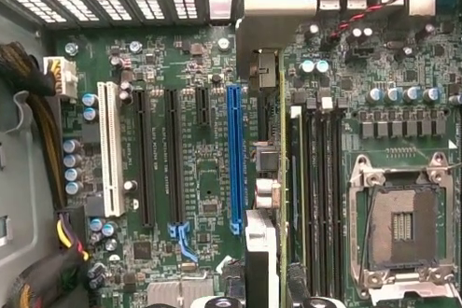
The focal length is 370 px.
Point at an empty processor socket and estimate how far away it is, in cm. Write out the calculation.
Position in the image: (407, 223)
Opposite edges: (400, 169), (403, 295)
Span in pixels = √((403 - 400)² + (295 - 169)²) = 126 px
Real span ≈ 8.7 cm
Depth = focal length · real span / span in pixels = 370 · 8.7 / 126 = 25.5 cm
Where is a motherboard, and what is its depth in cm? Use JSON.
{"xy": [202, 190], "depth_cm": 25.1}
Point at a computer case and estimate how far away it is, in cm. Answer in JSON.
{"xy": [0, 171], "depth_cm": 18.8}
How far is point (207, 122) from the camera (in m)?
0.241
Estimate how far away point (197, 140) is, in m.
0.249
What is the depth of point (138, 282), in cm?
25.2
